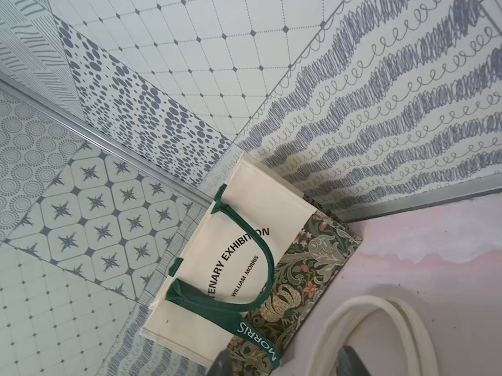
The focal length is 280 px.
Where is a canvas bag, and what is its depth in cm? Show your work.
Location: (267, 249)
Opposite edges: (194, 360), (303, 194)
Size in the image = √((303 − 194)² + (360 − 194)²) = 199 px
True size ≈ 34.5 cm
Distance from the camera = focal length × true size ÷ size in the image = 280 × 34.5 ÷ 199 = 48.5 cm
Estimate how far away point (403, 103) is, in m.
0.320
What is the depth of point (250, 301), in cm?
50.5
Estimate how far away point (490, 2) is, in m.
0.215
